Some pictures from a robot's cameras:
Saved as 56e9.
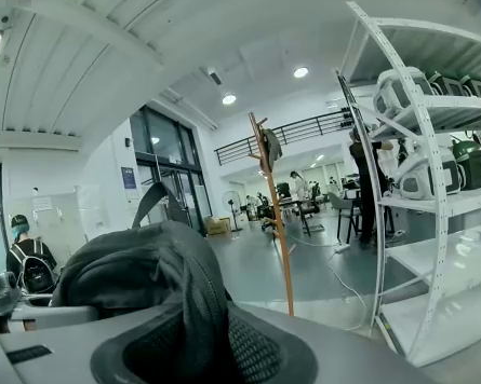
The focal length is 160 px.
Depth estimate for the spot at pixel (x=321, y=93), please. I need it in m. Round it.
Approx. 6.2 metres
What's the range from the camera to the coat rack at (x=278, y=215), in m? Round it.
Approx. 1.0 metres
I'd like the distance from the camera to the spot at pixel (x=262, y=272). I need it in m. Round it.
Approx. 2.0 metres
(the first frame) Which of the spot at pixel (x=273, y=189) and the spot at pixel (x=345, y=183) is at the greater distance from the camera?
The spot at pixel (x=345, y=183)
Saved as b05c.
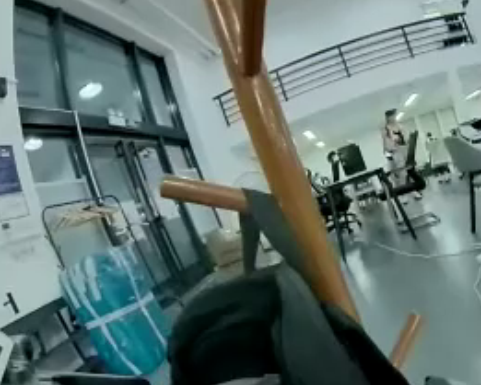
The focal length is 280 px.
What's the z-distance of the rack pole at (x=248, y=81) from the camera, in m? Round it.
Approx. 0.2 metres
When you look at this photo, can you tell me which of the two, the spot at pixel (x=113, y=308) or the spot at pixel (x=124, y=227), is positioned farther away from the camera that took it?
The spot at pixel (x=124, y=227)
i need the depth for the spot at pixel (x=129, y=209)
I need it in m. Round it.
Approx. 3.9 metres
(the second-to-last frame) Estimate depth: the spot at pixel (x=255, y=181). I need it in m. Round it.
Approx. 7.1 metres
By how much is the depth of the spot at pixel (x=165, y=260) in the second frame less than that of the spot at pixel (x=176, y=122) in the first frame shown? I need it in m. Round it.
1.6 metres
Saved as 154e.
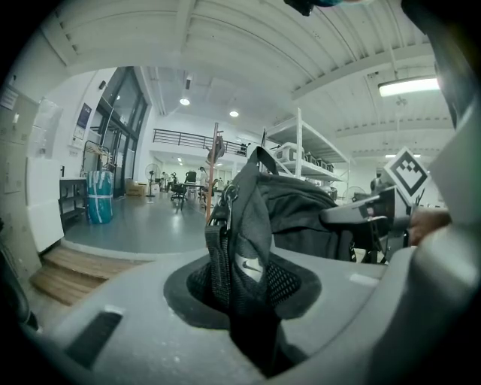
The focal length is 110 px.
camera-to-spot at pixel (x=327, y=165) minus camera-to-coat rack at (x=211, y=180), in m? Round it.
Approx. 0.5 metres
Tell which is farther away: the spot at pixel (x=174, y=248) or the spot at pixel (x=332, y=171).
The spot at pixel (x=332, y=171)
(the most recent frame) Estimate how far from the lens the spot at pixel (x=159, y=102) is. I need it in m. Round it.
Approx. 4.0 metres
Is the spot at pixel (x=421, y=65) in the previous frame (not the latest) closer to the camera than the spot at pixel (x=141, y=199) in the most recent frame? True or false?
False
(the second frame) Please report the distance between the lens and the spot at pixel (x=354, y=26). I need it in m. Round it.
Approx. 5.3 metres
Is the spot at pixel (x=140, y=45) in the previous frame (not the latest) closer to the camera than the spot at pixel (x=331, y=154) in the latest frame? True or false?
False
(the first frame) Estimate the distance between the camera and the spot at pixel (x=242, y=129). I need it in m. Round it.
Approx. 7.0 metres
